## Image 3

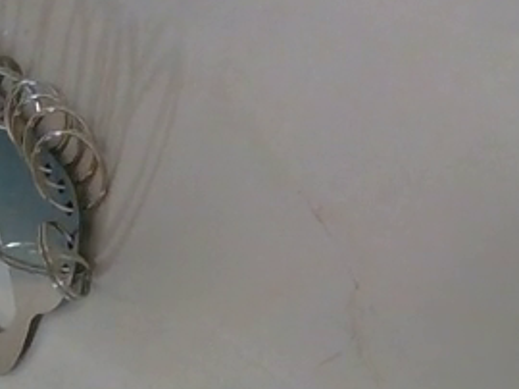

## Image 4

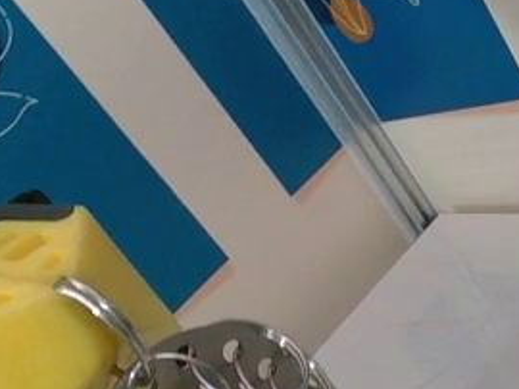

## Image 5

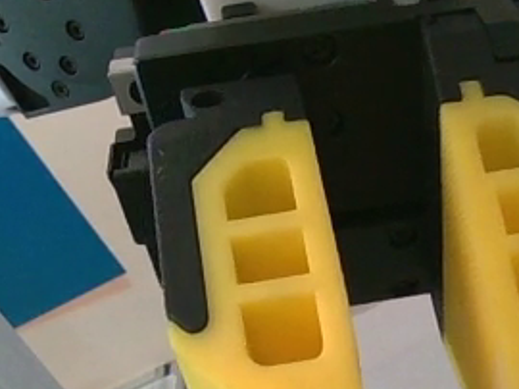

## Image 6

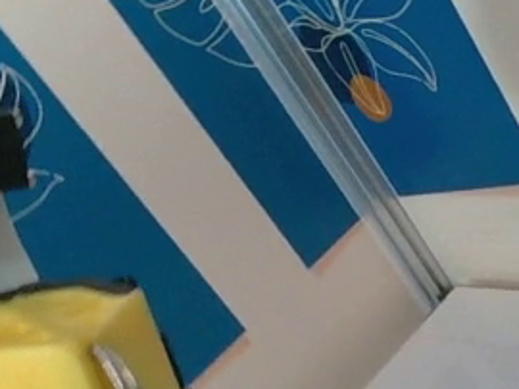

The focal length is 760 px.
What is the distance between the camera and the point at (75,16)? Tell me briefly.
Roughly 81.9 cm.

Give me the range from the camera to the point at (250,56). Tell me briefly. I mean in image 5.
14.2 cm, roughly.

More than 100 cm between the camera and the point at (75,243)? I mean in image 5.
no

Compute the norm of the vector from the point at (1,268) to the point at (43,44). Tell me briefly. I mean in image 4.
Looks like 68.4 cm.

